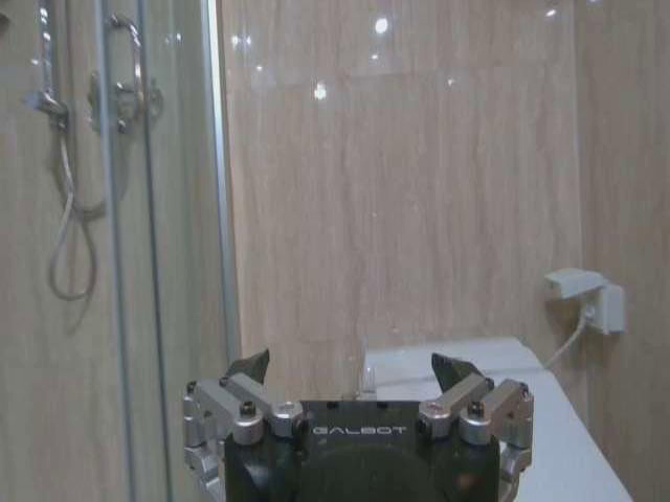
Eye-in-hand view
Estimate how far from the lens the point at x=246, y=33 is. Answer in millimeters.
About 1080 millimeters.
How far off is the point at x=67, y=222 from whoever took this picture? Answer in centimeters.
About 106.5 centimeters.
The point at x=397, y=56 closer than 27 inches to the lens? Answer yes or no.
No.
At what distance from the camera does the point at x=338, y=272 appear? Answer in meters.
About 1.051 meters.
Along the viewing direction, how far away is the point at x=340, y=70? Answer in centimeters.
About 106.3 centimeters.
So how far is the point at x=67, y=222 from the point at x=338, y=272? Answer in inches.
About 34.0 inches.
